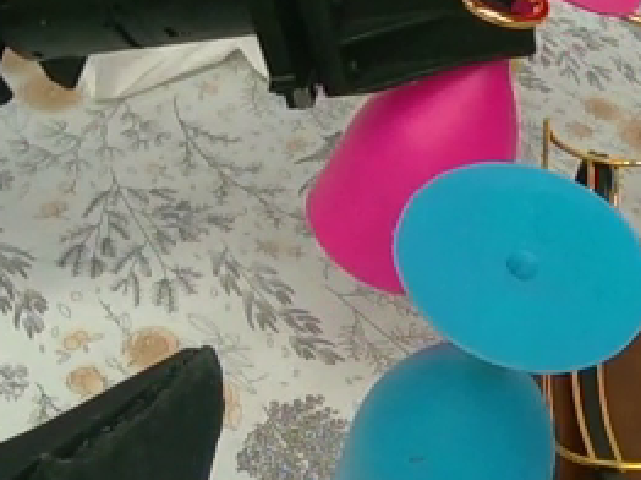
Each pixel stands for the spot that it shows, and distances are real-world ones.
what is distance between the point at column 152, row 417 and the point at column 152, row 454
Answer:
roughly 5 millimetres
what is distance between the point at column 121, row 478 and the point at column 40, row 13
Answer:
roughly 302 millimetres
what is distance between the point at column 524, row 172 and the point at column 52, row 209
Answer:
roughly 392 millimetres
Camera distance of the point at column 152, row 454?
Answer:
Roughly 126 millimetres from the viewpoint.
